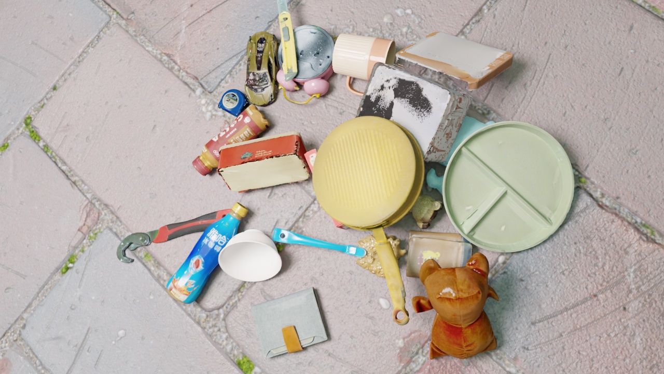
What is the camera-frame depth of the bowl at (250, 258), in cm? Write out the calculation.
Opposite edges: (218, 258), (281, 258)
True size across the line of sight ≈ 12.2 cm
Size in the image = 281 - 218 = 63 px
Focal length ≈ 480 px
Depth = focal length × true size / size in the image = 480 × 12.2 / 63 = 93.0 cm
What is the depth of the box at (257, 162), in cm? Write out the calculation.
Opposite edges: (217, 168), (306, 152)
True size across the line of sight ≈ 17.5 cm
Size in the image = √((306 - 217)² + (168 - 152)²) = 90 px
Depth = focal length × true size / size in the image = 480 × 17.5 / 90 = 93.3 cm
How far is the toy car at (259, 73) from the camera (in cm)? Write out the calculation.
Opposite edges: (261, 31), (261, 106)
True size across the line of sight ≈ 15.7 cm
Size in the image = 106 - 31 = 75 px
Depth = focal length × true size / size in the image = 480 × 15.7 / 75 = 100.5 cm
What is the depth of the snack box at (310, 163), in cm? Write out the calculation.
Opposite edges: (309, 150), (339, 228)
True size across the line of sight ≈ 15.9 cm
Size in the image = √((339 - 309)² + (228 - 150)²) = 84 px
Depth = focal length × true size / size in the image = 480 × 15.9 / 84 = 90.9 cm
